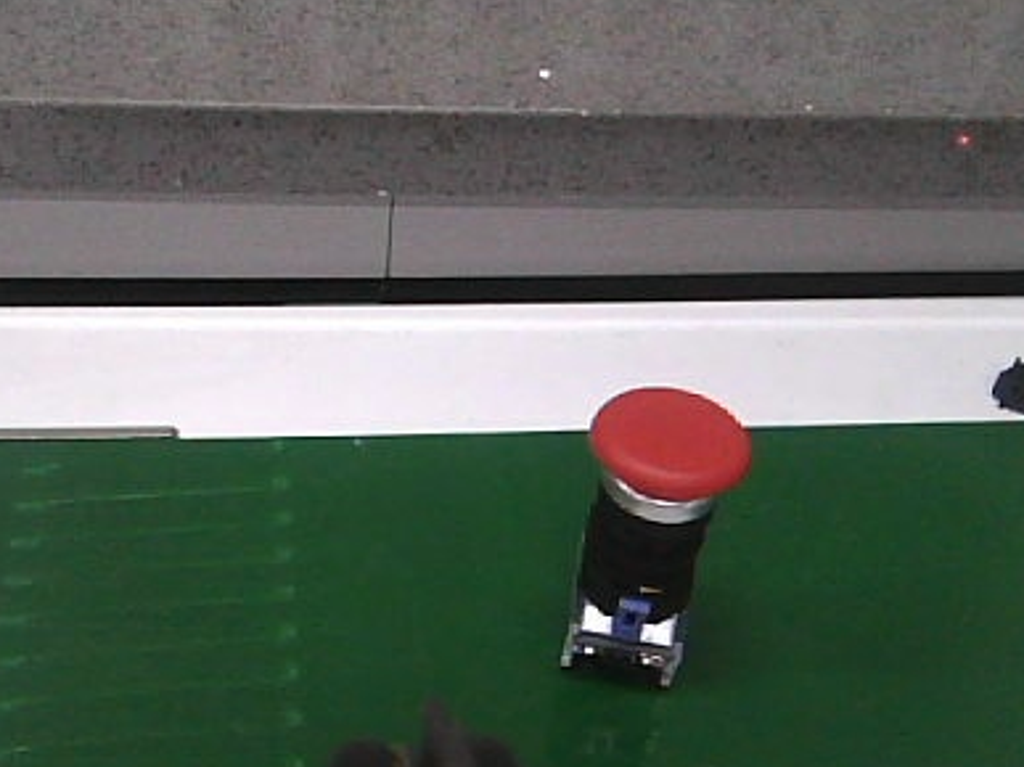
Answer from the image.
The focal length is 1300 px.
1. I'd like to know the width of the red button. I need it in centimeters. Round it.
approx. 4 cm
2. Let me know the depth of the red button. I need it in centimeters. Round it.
approx. 31 cm
